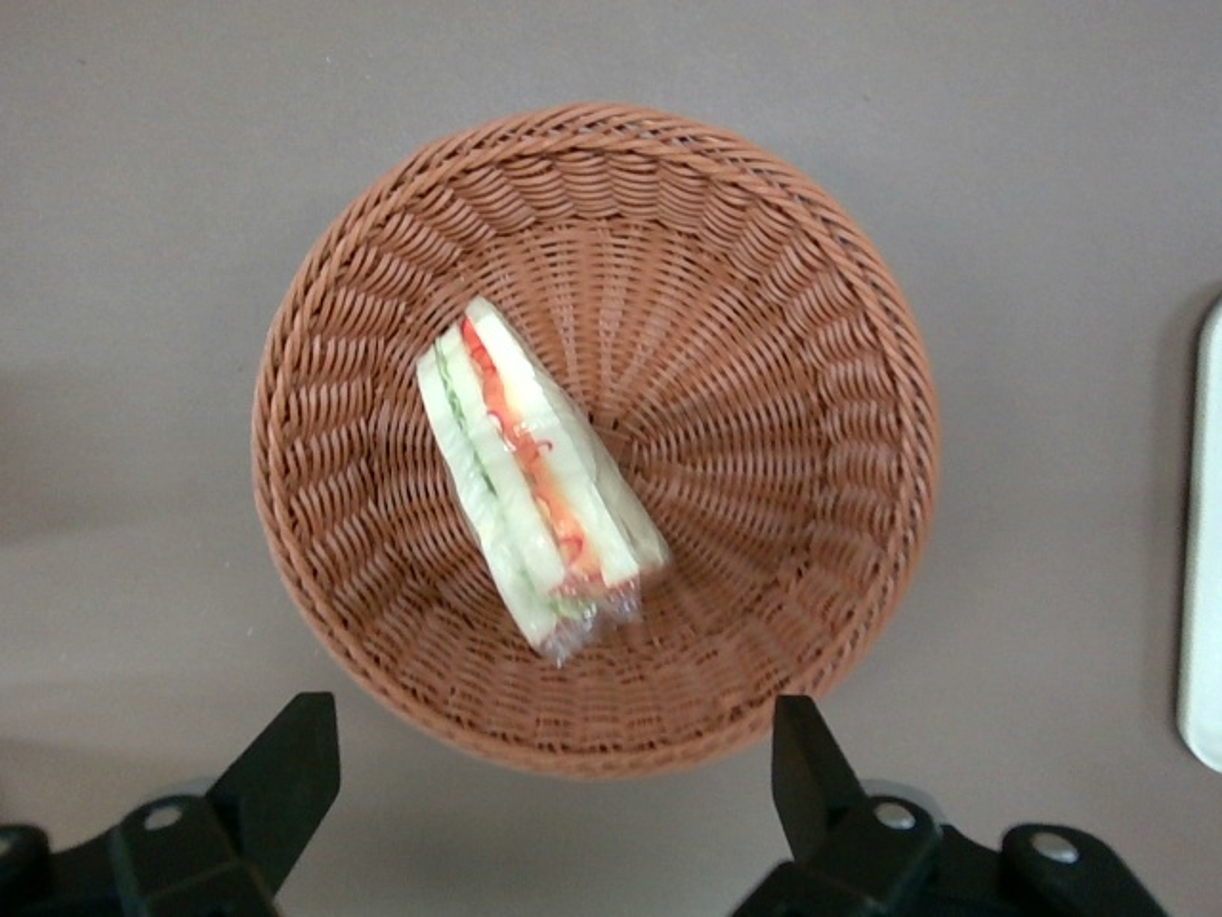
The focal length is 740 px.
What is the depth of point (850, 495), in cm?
34.2
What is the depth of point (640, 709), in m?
0.362
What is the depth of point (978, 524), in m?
0.377
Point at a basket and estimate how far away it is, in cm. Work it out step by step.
Pixel: (690, 285)
Edge pixels: (291, 289), (899, 593)
Apparent size = sqrt((899 - 291)**2 + (593 - 289)**2) = 680 px
Real size ~ 28.7 cm
Distance from the camera = focal length * real size / apparent size = 740 * 28.7 / 680 = 31.2 cm
